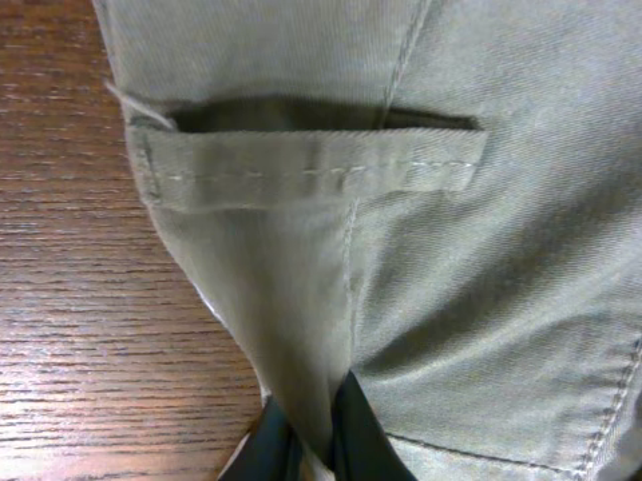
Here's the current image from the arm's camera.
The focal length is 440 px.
### Compute the norm of the vector from point column 472, row 394 to point column 381, row 230. Give it in cm.
4.9cm

### Tell me the distance between the camera and point column 221, row 107. Give it in cm.
7.9cm

### What's the camera's distance to point column 472, row 394? Give it in cm.
10.4cm

